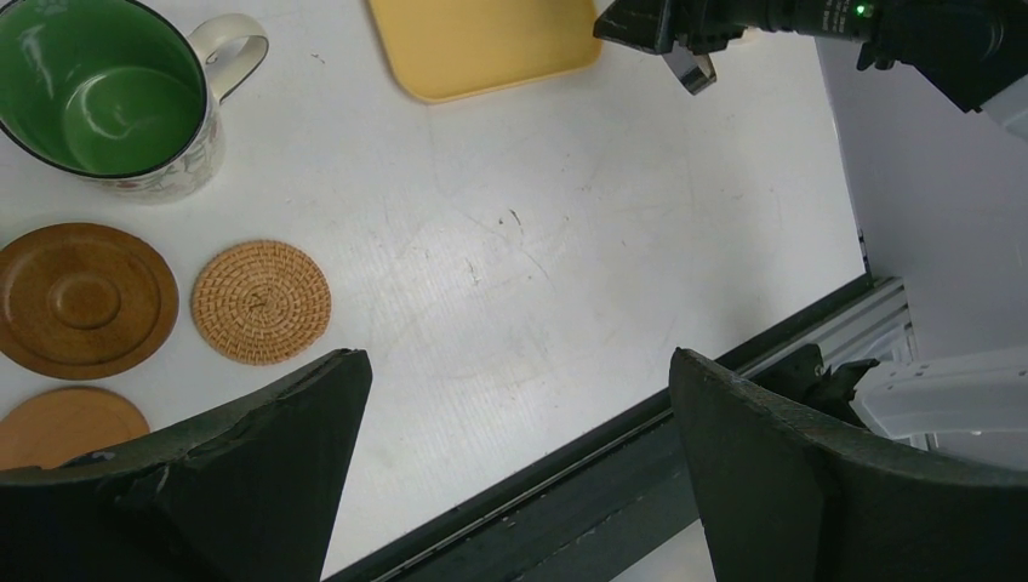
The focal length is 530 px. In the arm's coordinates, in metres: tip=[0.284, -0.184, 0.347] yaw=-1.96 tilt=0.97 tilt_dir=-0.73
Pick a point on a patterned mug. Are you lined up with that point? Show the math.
Patterned mug: pixel (112, 96)
Going straight down, the gripper lands at: (352, 322)
Error right in the picture ≈ -0.168 m
Error up in the picture ≈ 0.161 m
Picture right, in the arm's axes = (cos(yaw), sin(yaw)) = (cos(-1.96), sin(-1.96)) = (-0.379, -0.925)
Picture up, in the arm's axes = (-sin(yaw), cos(yaw)) = (0.925, -0.379)
Move = error right × picture right + error up × picture up = -0.168 × (-0.379, -0.925) + 0.161 × (0.925, -0.379) = (0.213, 0.094) m
Target = tip + move = (0.284, -0.184) + (0.213, 0.094) = (0.497, -0.090) m
Length of the move = √(0.213² + 0.094²) = 0.233 m
Lined up (within 0.02 m)? 0.233 ≥ 0.02, so no
